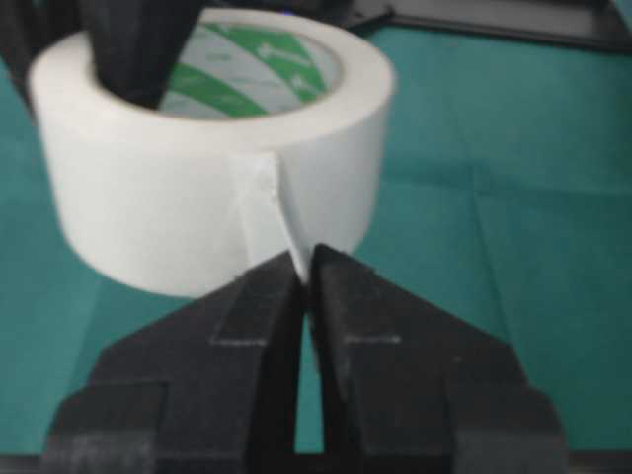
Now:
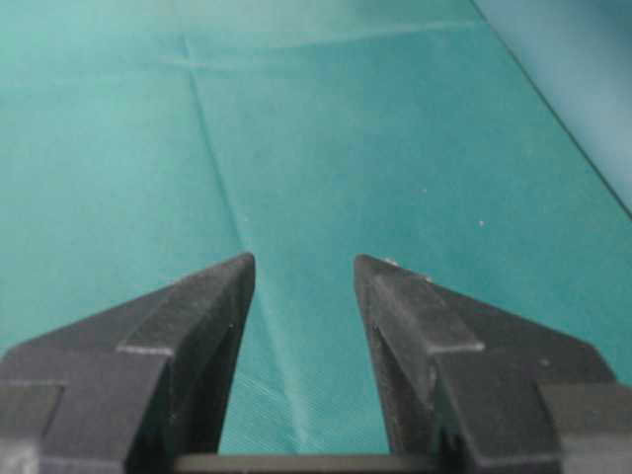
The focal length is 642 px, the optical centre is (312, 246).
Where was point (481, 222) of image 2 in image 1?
out of view
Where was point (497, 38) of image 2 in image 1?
out of view
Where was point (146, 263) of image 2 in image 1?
hidden
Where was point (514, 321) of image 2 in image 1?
on the gripper
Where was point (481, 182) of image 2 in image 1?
out of view
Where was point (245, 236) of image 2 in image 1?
hidden
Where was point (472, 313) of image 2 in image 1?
on the gripper
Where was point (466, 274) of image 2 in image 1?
out of view
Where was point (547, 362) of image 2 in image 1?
on the gripper
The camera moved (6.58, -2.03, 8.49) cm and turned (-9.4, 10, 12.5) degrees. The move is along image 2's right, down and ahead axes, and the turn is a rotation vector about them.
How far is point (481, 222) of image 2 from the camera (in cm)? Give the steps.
Same point in image 1: out of view, so can't triangulate
Estimated depth ≈ 33.3 cm
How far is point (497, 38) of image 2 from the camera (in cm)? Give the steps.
Same point in image 1: out of view, so can't triangulate
Estimated depth ≈ 44.1 cm
